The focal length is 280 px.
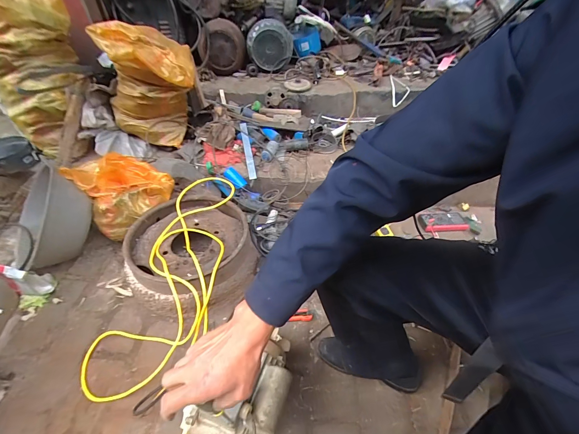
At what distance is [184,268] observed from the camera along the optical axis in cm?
88.4

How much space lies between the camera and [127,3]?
5.338 feet

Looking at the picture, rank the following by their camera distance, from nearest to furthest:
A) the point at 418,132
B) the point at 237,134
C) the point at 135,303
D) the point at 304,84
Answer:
the point at 418,132 < the point at 135,303 < the point at 237,134 < the point at 304,84

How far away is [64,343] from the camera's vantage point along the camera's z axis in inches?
32.01

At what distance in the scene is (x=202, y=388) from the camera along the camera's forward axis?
33.0 centimetres

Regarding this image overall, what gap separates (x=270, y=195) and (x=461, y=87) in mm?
1032

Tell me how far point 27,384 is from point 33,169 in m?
0.921

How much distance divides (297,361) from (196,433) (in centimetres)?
32.7

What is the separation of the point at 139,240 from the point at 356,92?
4.097 feet

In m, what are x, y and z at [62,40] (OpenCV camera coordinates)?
(-0.999, -0.778, 1.213)

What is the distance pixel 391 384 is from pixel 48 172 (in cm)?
124.0

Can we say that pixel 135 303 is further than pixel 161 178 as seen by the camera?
No

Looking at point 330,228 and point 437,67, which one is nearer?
point 330,228

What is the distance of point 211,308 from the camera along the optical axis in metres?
0.873

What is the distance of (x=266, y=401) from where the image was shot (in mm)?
541

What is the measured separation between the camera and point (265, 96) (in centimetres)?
149.3

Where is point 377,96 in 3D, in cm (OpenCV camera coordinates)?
(47.0, -64.2, 147.0)

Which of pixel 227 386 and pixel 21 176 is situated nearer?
pixel 227 386

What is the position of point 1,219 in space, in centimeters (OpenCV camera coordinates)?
(-125.8, 1.0, 120.2)

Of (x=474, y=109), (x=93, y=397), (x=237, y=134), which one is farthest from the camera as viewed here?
(x=237, y=134)

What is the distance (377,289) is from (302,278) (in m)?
0.175

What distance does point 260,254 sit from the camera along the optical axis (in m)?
1.023

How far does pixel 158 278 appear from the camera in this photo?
791 mm
